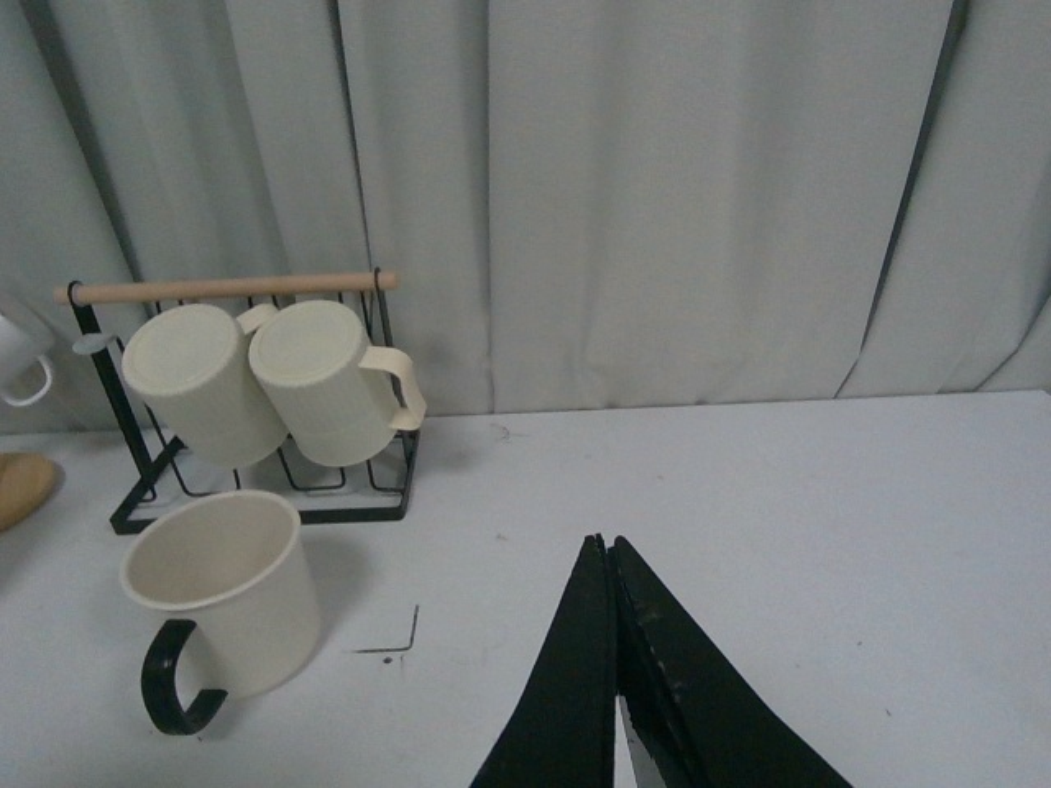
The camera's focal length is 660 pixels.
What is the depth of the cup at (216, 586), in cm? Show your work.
Real size ≈ 11.5 cm
Endpoints: (199, 501), (239, 696)
Apparent size = √((239 − 199)² + (696 − 501)²) = 199 px
Distance = focal length × real size / apparent size = 660 × 11.5 / 199 = 38.1 cm
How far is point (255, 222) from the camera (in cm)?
51.2
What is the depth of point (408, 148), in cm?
47.1
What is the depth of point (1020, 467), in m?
0.545
